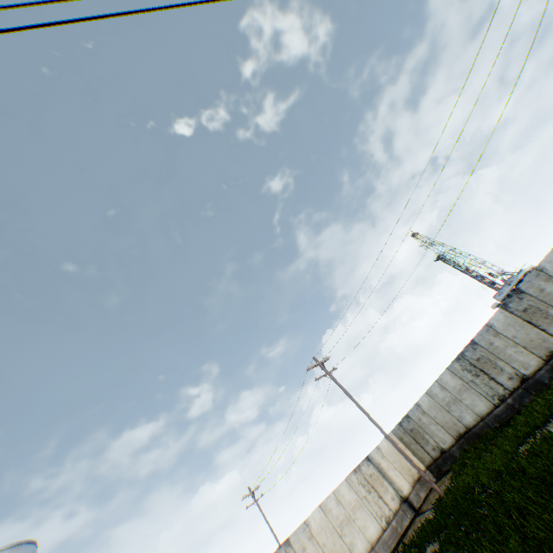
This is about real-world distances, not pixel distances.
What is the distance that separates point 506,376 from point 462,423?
4.24m

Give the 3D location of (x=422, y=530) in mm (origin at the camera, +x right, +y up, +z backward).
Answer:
(6476, -11252, -12227)

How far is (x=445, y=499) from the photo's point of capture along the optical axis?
12.9m

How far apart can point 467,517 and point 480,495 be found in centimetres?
105

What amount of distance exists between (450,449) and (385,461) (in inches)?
162

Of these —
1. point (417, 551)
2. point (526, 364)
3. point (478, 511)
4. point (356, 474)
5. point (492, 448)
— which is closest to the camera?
point (478, 511)

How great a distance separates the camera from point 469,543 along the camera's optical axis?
821 centimetres

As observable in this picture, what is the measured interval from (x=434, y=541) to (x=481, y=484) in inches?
117

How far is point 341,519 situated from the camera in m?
15.1

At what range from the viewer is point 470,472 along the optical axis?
1240 centimetres

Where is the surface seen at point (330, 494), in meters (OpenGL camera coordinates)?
(3.11, -12.58, -15.94)

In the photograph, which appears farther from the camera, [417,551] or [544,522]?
[417,551]

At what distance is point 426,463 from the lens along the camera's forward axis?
1891 cm

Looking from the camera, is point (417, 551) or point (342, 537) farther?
point (342, 537)

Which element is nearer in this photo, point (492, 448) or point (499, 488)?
point (499, 488)

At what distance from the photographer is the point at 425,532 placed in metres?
11.4

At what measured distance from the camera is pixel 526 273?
64.6m

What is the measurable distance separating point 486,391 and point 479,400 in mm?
749

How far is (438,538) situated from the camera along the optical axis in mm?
10508

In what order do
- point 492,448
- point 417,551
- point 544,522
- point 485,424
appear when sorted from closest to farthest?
1. point 544,522
2. point 417,551
3. point 492,448
4. point 485,424

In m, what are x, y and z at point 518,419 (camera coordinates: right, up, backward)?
(10.97, -6.49, -12.55)

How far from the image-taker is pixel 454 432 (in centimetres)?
1728

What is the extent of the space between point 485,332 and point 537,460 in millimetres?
8880
